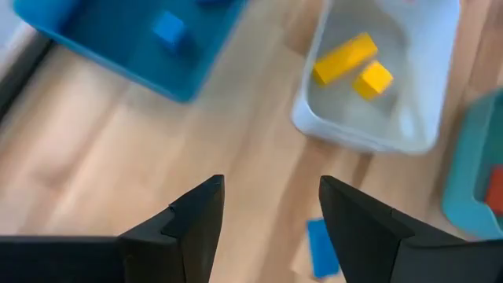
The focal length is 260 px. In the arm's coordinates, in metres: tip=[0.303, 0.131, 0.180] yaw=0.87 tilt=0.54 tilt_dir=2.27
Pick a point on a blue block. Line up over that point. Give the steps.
Blue block: pixel (324, 258)
Spot straight below the gripper: (246, 190)
Error right in the picture ~ 0.093 m
Error up in the picture ~ -0.080 m
Picture right, in the arm's axes = (cos(yaw), sin(yaw)) = (cos(0.87), sin(0.87)) = (0.645, 0.764)
Picture up, in the arm's axes = (-sin(yaw), cos(yaw)) = (-0.764, 0.645)
Move = error right * picture right + error up * picture up = 0.093 * (0.645, 0.764) + (-0.080) * (-0.764, 0.645) = (0.121, 0.019) m
New position = tip + move = (0.303, 0.131) + (0.121, 0.019) = (0.424, 0.150) m
Distance to move = sqrt(0.121**2 + 0.019**2) = 0.122 m
Lined up to begin with (within 0.02 m)? 0.122 >= 0.02, so no
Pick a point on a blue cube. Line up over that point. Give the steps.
Blue cube: pixel (170, 30)
Spot straight below the gripper: (246, 190)
Error right in the picture ~ -0.089 m
Error up in the picture ~ 0.176 m
Picture right, in the arm's axes = (cos(yaw), sin(yaw)) = (cos(0.87), sin(0.87)) = (0.645, 0.764)
Picture up, in the arm's axes = (-sin(yaw), cos(yaw)) = (-0.764, 0.645)
Move = error right * picture right + error up * picture up = -0.089 * (0.645, 0.764) + 0.176 * (-0.764, 0.645) = (-0.192, 0.046) m
New position = tip + move = (0.303, 0.131) + (-0.192, 0.046) = (0.111, 0.177) m
Distance to move = sqrt((-0.192)**2 + 0.046**2) = 0.197 m
Lined up to begin with (within 0.02 m)? 0.197 >= 0.02, so no
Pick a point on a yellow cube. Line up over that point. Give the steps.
Yellow cube: pixel (374, 79)
Spot straight below the gripper: (246, 190)
Error right in the picture ~ 0.155 m
Error up in the picture ~ 0.132 m
Picture right, in the arm's axes = (cos(yaw), sin(yaw)) = (cos(0.87), sin(0.87)) = (0.645, 0.764)
Picture up, in the arm's axes = (-sin(yaw), cos(yaw)) = (-0.764, 0.645)
Move = error right * picture right + error up * picture up = 0.155 * (0.645, 0.764) + 0.132 * (-0.764, 0.645) = (-0.001, 0.204) m
New position = tip + move = (0.303, 0.131) + (-0.001, 0.204) = (0.302, 0.335) m
Distance to move = sqrt((-0.001)**2 + 0.204**2) = 0.204 m
Lined up to begin with (within 0.02 m)? 0.204 >= 0.02, so no
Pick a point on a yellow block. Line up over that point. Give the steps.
Yellow block: pixel (357, 50)
Spot straight below the gripper: (246, 190)
Error right in the picture ~ 0.140 m
Error up in the picture ~ 0.175 m
Picture right, in the arm's axes = (cos(yaw), sin(yaw)) = (cos(0.87), sin(0.87)) = (0.645, 0.764)
Picture up, in the arm's axes = (-sin(yaw), cos(yaw)) = (-0.764, 0.645)
Move = error right * picture right + error up * picture up = 0.140 * (0.645, 0.764) + 0.175 * (-0.764, 0.645) = (-0.043, 0.220) m
New position = tip + move = (0.303, 0.131) + (-0.043, 0.220) = (0.260, 0.351) m
Distance to move = sqrt((-0.043)**2 + 0.220**2) = 0.224 m
Lined up to begin with (within 0.02 m)? 0.224 >= 0.02, so no
